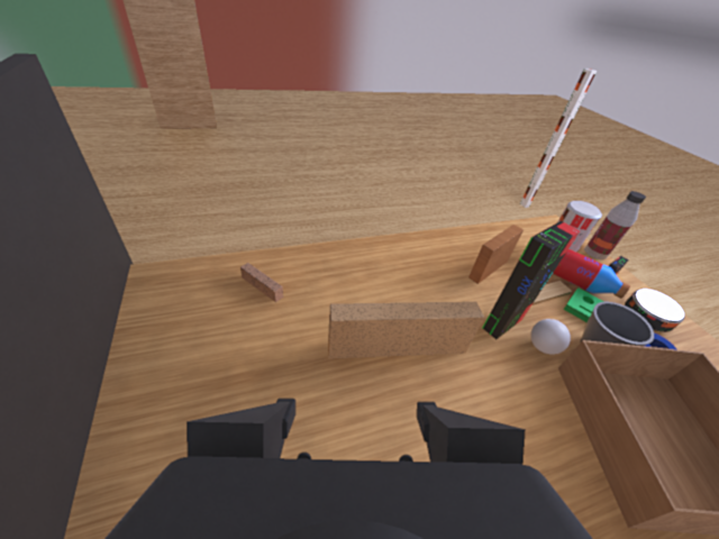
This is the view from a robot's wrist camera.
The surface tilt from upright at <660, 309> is 89 deg.
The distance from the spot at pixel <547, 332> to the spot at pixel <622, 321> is 5.9 in.
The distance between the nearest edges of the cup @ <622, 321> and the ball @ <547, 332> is 1.5 in.
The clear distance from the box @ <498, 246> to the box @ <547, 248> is 2.9 in.
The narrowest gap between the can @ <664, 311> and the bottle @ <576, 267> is 0.5 in.
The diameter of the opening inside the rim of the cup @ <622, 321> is 3.1 in.
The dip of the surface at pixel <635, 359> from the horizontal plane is 90 deg.
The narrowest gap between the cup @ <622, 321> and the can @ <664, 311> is 3.6 in.
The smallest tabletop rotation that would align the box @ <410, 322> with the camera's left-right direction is 6 deg.
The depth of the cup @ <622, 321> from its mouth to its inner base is 2.5 in.
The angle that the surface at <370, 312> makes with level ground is 0 deg.
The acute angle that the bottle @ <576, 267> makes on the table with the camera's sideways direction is 40 deg.
